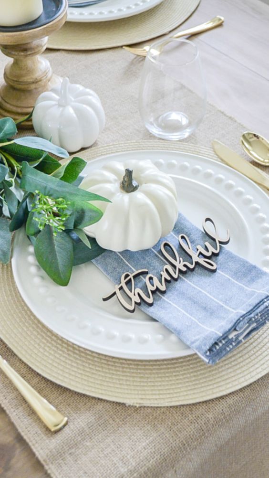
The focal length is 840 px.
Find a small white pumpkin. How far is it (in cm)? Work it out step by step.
Position in the image: (131, 204)
Endpoints: (130, 160), (133, 250)
Apparent size = √((133 - 130)² + (250 - 160)²) = 90 px
Physical size ≈ 9.4 cm
Depth = focal length × physical size / apparent size = 840 × 9.4 / 90 = 87.7 cm
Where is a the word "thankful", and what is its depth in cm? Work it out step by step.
Position in the image: (169, 269)
Endpoints: (102, 300), (229, 231)
Apparent size = √((229 - 102)² + (300 - 231)²) = 145 px
Physical size ≈ 14.8 cm
Depth = focal length × physical size / apparent size = 840 × 14.8 / 145 = 85.7 cm
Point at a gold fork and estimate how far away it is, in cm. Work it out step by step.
Position in the image: (181, 34)
Endpoints: (130, 52), (223, 19)
Apparent size = √((223 - 130)² + (52 - 19)²) = 99 px
Physical size ≈ 15.0 cm
Depth = focal length × physical size / apparent size = 840 × 15.0 / 99 = 127.3 cm
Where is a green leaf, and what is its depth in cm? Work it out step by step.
Position in the image: (54, 185)
Endpoints: (22, 175), (109, 201)
Apparent size = √((109 - 22)² + (201 - 175)²) = 91 px
Physical size ≈ 9.5 cm
Depth = focal length × physical size / apparent size = 840 × 9.5 / 91 = 87.7 cm
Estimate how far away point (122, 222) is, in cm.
87.7
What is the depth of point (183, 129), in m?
1.08
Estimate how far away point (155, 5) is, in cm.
130.2
